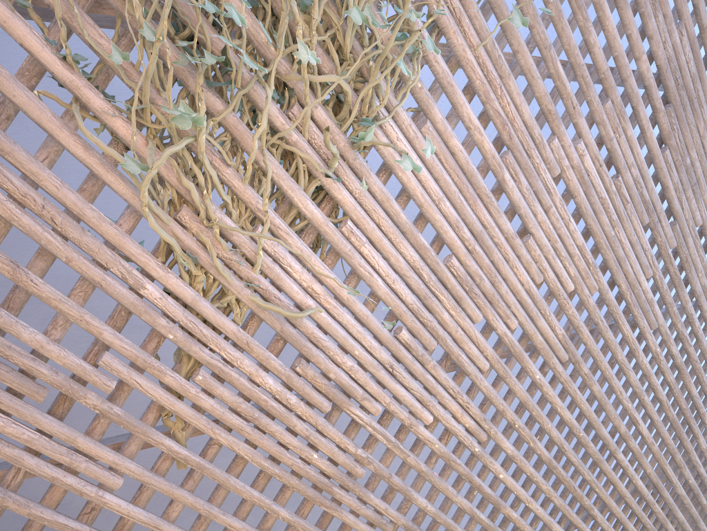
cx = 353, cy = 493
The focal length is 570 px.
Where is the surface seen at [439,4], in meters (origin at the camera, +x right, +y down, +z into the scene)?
(0.16, -0.90, 1.04)

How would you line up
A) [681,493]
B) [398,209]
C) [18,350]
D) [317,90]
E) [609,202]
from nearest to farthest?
[18,350]
[317,90]
[398,209]
[609,202]
[681,493]

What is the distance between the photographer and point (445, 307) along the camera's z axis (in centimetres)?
152

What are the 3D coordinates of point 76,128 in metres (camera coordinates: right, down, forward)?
(-0.49, -0.64, 1.00)

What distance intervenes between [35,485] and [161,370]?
5.28 ft

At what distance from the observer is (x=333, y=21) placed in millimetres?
1129

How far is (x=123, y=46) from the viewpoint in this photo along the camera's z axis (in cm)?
100

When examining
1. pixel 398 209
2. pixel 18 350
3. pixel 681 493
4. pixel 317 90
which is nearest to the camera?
pixel 18 350

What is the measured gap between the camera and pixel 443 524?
1.75 meters

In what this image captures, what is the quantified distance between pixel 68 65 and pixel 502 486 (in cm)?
324

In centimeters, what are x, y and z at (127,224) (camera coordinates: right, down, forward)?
(-43, -51, 108)

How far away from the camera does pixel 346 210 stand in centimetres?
128

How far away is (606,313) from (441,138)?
0.99 meters

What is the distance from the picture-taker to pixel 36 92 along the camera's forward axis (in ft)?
3.08

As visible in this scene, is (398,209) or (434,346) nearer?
(398,209)

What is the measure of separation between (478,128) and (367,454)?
85 centimetres

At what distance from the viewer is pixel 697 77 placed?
72.5 inches

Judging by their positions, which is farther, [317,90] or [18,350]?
[317,90]

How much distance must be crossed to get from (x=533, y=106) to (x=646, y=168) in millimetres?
1523

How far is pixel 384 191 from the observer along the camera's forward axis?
131 cm

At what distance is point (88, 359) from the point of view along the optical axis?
1.11m

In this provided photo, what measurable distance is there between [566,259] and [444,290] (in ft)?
1.66

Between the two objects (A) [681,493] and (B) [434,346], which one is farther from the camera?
(A) [681,493]
